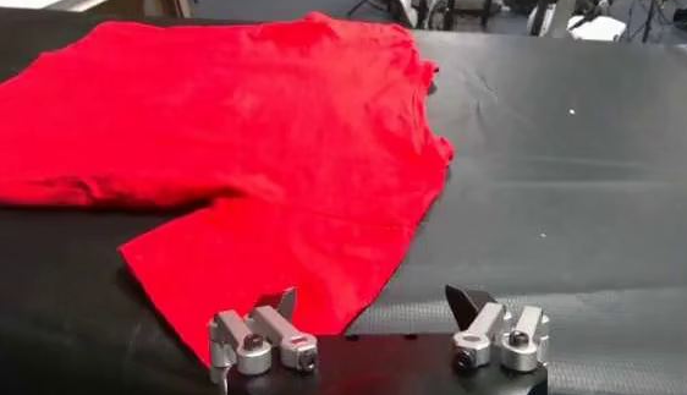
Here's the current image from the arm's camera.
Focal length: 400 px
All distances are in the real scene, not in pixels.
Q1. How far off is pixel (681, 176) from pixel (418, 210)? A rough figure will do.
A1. 26 centimetres

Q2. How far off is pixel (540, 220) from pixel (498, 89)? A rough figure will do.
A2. 23 centimetres

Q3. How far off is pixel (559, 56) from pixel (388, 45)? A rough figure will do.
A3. 25 centimetres

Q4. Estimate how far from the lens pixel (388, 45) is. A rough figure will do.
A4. 54 centimetres

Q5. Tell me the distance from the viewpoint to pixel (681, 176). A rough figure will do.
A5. 36 centimetres

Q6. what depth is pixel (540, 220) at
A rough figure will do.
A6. 32 centimetres

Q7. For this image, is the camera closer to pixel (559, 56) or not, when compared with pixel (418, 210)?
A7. no

